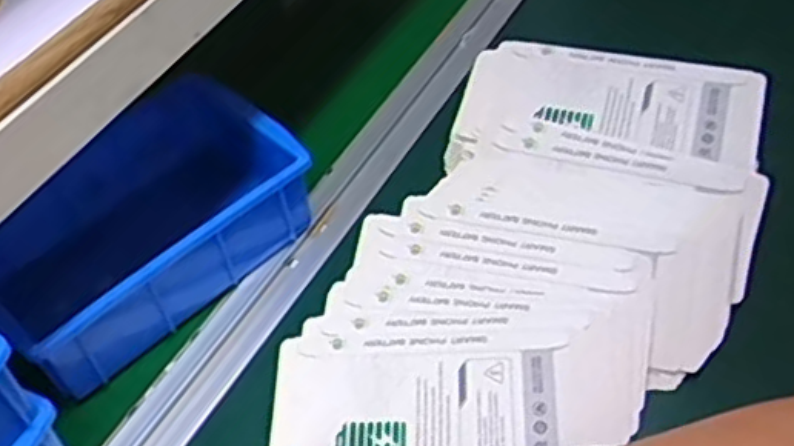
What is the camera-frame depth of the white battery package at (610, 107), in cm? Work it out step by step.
Opposite edges: (461, 104), (764, 107)
Physical size across the view ≈ 19.9 cm
Size in the image = √((764 − 461)² + (107 − 104)²) = 303 px
Focal length ≈ 900 px
Distance = focal length × physical size / size in the image = 900 × 19.9 / 303 = 59.1 cm
